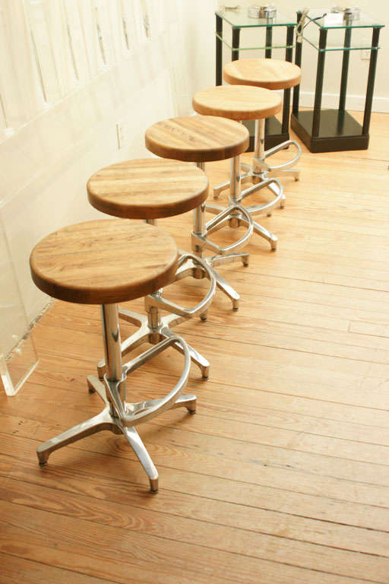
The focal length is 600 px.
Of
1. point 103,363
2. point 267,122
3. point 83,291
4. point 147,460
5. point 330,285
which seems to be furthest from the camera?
point 267,122

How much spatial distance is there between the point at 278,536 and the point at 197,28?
3262mm

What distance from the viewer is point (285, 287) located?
249cm

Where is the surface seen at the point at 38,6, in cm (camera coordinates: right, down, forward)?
(-53, -97, 203)

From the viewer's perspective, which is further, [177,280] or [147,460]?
[177,280]

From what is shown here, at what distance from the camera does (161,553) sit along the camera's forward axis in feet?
4.77

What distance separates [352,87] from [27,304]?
3117mm

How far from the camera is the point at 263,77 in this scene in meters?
2.78

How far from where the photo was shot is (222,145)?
6.64 ft

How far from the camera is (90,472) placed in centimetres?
167

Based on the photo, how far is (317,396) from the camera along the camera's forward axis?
1.92 meters

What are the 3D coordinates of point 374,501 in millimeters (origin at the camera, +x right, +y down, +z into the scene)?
(475, 551, 1576)

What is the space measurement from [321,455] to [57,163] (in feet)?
4.72

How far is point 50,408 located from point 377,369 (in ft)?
3.58

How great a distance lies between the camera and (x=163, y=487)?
1628mm

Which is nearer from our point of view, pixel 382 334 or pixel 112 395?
pixel 112 395

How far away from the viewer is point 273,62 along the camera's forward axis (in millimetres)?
3021

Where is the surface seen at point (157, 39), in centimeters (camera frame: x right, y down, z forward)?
(-19, -132, 313)

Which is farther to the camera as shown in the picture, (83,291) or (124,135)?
(124,135)

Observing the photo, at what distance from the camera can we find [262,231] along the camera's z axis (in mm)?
2754

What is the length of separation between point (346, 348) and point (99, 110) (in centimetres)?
143

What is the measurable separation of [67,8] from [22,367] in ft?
4.35

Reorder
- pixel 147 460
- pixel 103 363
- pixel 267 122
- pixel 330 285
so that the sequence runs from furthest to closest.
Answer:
pixel 267 122, pixel 330 285, pixel 103 363, pixel 147 460
